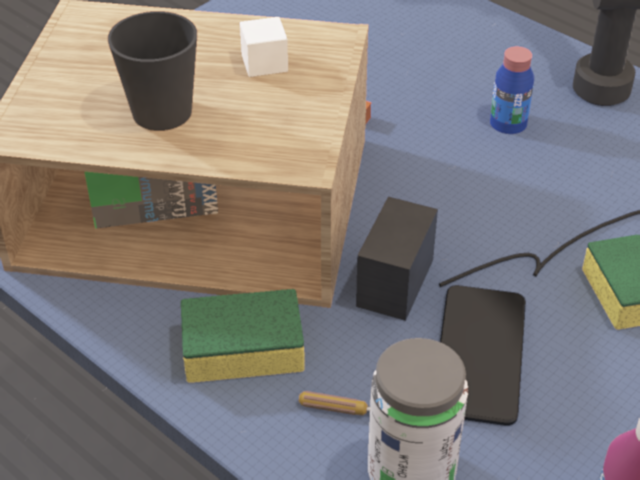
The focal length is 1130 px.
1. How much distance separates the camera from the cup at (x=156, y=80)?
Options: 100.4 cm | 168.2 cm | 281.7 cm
100.4 cm
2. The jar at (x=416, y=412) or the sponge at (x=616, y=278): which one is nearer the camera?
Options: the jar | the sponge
the jar
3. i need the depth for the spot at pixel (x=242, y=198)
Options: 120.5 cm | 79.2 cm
120.5 cm
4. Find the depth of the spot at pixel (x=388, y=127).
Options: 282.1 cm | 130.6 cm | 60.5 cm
130.6 cm
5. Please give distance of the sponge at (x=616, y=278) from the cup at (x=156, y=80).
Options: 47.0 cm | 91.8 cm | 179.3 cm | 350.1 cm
47.0 cm
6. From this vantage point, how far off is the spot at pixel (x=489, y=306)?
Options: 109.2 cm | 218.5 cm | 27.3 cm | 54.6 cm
109.2 cm
